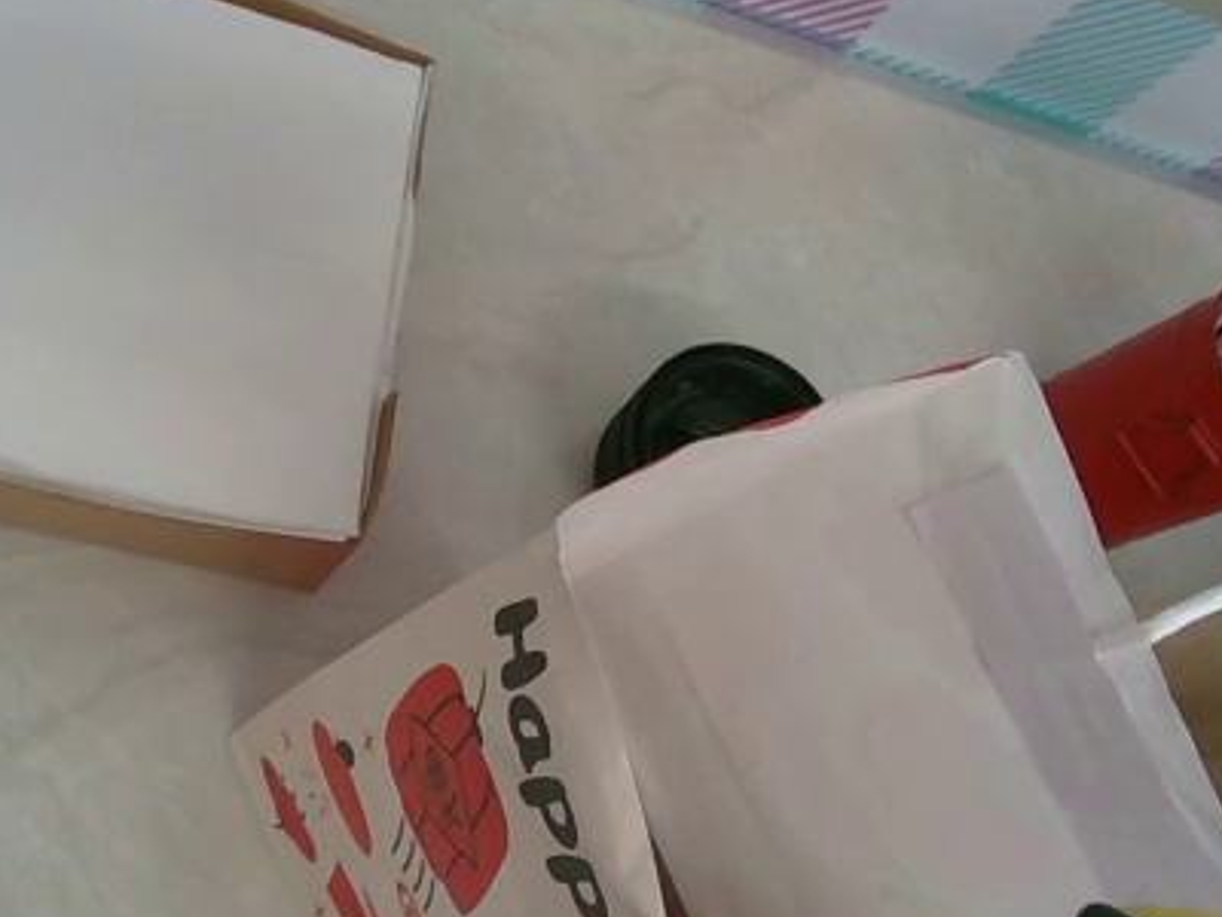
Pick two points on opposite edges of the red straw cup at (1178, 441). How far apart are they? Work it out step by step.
Physical size ~ 8.3 cm
Opposite edges: (1128, 341), (1213, 510)
Size in pixels = sqrt((1213 - 1128)**2 + (510 - 341)**2) = 189 px
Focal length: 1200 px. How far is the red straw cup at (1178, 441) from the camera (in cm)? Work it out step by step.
Depth = focal length * physical size / size in pixels = 1200 * 8.3 / 189 = 52.7 cm
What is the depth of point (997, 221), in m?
0.642
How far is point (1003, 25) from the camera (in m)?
0.644
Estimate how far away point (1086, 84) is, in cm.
68.1
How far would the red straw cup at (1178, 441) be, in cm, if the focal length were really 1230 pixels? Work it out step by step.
Depth = focal length * physical size / size in pixels = 1230 * 8.3 / 189 = 54.0 cm
